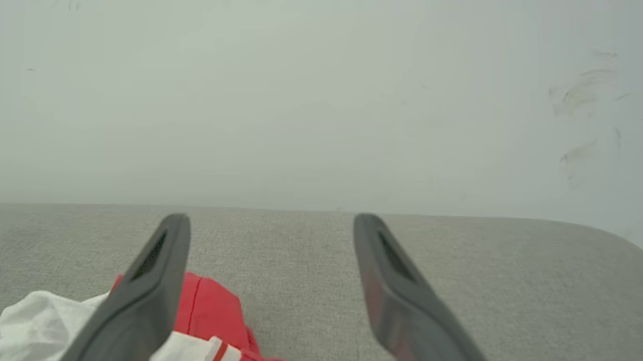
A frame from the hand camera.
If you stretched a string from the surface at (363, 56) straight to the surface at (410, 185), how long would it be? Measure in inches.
8.6 inches
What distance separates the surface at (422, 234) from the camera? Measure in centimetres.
47.2 centimetres
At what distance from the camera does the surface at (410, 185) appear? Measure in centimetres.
69.3 centimetres
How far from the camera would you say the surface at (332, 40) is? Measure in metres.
0.607 metres
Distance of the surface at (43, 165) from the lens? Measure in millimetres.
689 millimetres
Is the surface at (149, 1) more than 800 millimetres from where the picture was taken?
nope
